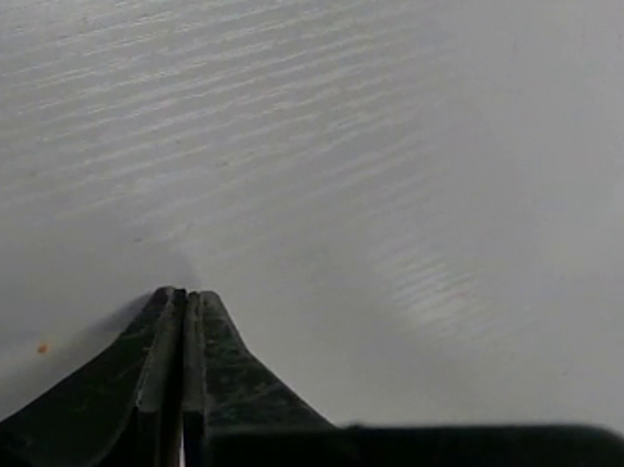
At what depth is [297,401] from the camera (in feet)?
0.295

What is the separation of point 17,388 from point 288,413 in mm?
74

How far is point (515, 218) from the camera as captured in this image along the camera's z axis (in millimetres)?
177

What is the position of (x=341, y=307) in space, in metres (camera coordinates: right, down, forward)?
(0.006, 0.016, 0.162)

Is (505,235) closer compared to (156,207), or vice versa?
(156,207)

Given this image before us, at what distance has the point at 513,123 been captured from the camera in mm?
173

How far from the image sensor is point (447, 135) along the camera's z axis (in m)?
0.167

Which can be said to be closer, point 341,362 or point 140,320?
point 140,320

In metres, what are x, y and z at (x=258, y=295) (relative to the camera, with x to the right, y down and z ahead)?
(-0.011, 0.013, 0.154)

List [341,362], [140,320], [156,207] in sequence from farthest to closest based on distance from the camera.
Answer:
[341,362], [156,207], [140,320]

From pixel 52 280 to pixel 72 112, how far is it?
0.105ft

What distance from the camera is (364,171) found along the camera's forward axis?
160mm

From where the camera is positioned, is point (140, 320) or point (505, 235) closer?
point (140, 320)

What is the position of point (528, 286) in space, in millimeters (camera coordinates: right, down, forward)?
(50, 12, 181)

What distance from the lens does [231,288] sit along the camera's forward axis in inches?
5.94

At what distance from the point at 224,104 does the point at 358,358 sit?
0.205ft

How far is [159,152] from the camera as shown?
14.1cm

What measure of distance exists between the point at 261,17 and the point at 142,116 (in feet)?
0.101

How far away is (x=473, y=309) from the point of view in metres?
0.176

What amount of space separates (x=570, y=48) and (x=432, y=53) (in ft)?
0.119

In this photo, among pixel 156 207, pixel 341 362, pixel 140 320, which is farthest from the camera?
pixel 341 362

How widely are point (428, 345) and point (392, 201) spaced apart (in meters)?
0.034

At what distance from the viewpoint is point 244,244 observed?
15.1 cm
